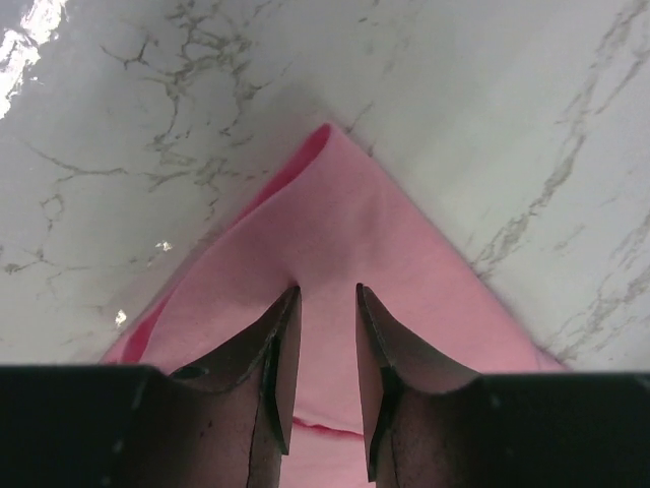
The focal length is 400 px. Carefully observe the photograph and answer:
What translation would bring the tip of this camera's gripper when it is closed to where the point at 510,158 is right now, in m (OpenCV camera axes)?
(0.074, -0.054, 0.009)

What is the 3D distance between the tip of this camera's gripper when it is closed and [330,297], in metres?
0.01

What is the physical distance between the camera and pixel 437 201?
15.8 centimetres

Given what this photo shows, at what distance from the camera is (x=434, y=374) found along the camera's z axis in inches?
2.90

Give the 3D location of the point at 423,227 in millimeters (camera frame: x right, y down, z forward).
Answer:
(37, -7, 160)

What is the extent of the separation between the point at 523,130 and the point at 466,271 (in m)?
0.07

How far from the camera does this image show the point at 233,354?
0.09 metres

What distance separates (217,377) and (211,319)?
83 millimetres

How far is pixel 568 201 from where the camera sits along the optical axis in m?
0.19

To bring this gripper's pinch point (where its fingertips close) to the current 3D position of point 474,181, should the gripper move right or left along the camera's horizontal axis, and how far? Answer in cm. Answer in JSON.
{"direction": "right", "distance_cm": 5.9}

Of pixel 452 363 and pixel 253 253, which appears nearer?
pixel 452 363

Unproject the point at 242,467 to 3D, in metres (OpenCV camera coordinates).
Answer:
(-0.015, 0.038, 0.068)

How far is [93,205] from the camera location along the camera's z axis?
0.367ft

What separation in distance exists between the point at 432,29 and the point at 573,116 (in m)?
0.08

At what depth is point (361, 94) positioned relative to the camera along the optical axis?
0.394ft

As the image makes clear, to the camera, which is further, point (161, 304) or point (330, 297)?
point (330, 297)

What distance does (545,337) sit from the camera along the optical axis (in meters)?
0.27

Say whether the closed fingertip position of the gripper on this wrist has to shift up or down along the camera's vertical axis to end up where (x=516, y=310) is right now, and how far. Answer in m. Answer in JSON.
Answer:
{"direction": "down", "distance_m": 0.020}

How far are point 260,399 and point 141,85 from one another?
81 millimetres

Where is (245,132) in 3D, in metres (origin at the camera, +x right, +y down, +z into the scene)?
(-0.025, -0.033, 0.115)

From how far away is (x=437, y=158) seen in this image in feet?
0.48

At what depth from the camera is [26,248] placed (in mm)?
112

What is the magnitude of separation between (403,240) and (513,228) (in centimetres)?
6.3

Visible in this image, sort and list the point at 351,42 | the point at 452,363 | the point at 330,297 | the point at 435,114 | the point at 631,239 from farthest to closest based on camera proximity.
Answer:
the point at 631,239, the point at 330,297, the point at 435,114, the point at 351,42, the point at 452,363

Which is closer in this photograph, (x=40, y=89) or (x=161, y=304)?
(x=40, y=89)

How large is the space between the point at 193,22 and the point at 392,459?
0.10 meters

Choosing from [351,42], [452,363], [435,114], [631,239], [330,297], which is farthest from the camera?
[631,239]
